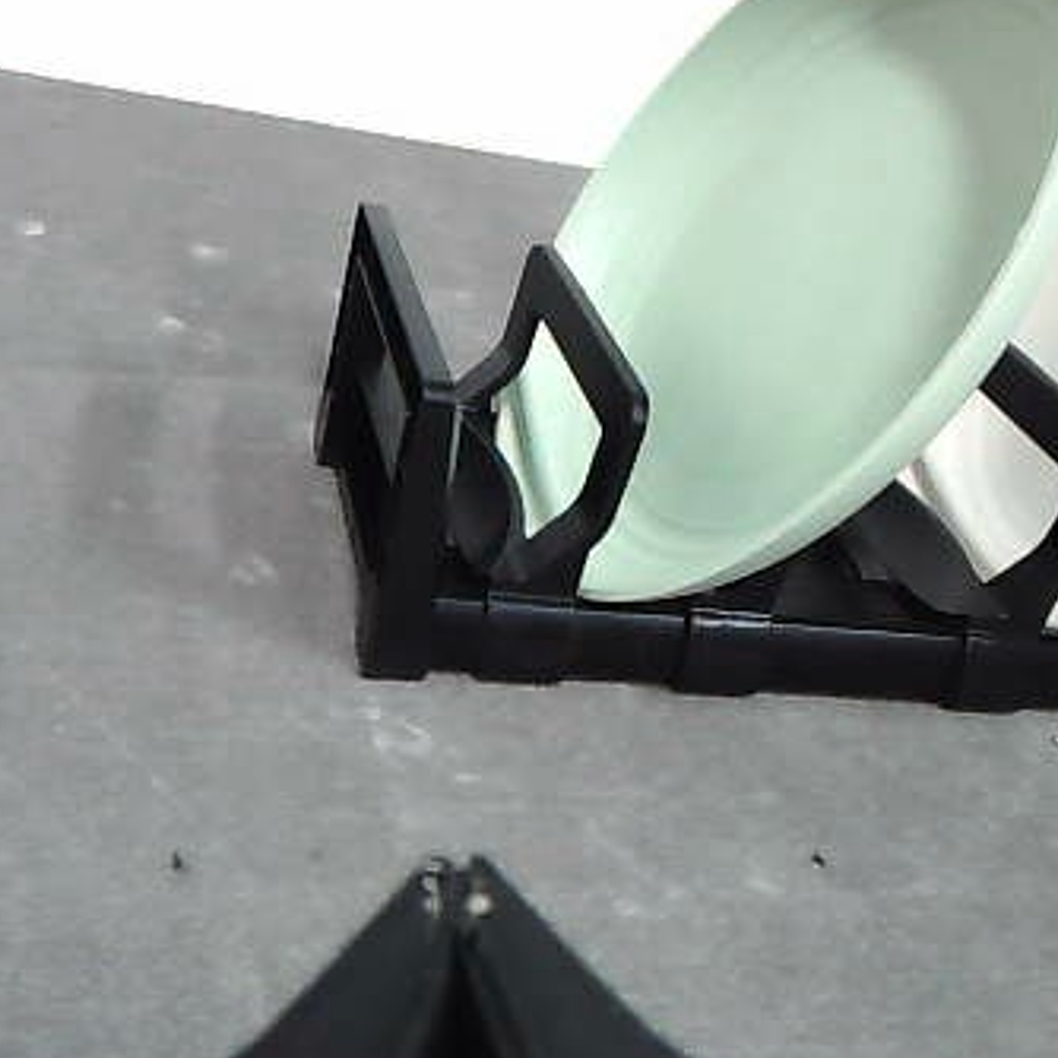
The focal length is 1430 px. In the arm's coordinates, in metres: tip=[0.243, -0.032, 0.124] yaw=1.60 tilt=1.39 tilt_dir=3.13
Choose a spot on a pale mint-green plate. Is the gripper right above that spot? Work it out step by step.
Pale mint-green plate: at (806, 242)
Spot straight below the gripper: below the picture
Gap right in the picture ≈ 0.097 m
Gap up in the picture ≈ 0.295 m
Picture right, in the arm's axes = (cos(yaw), sin(yaw)) = (cos(1.60), sin(1.60)) = (-0.029, 1.000)
Picture up, in the arm's axes = (-sin(yaw), cos(yaw)) = (-1.000, -0.029)
Move = gap right × picture right + gap up × picture up = 0.097 × (-0.029, 1.000) + 0.295 × (-1.000, -0.029) = (-0.298, 0.088) m
New position = tip + move = (0.243, -0.032) + (-0.298, 0.088) = (-0.055, 0.056) m
Length of the move = √((-0.298)² + 0.088²) = 0.311 m
Lined up (within 0.02 m)? 0.311 ≥ 0.02, so no
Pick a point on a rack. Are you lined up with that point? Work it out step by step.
Rack: at (879, 612)
Spot straight below the gripper: below the picture
Gap right in the picture ≈ 0.143 m
Gap up in the picture ≈ 0.262 m
Picture right, in the arm's axes = (cos(yaw), sin(yaw)) = (cos(1.60), sin(1.60)) = (-0.029, 1.000)
Picture up, in the arm's axes = (-sin(yaw), cos(yaw)) = (-1.000, -0.029)
Move = gap right × picture right + gap up × picture up = 0.143 × (-0.029, 1.000) + 0.262 × (-1.000, -0.029) = (-0.266, 0.135) m
New position = tip + move = (0.243, -0.032) + (-0.266, 0.135) = (-0.023, 0.103) m
Length of the move = √((-0.266)² + 0.135²) = 0.298 m
Lined up (within 0.02 m)? 0.298 ≥ 0.02, so no
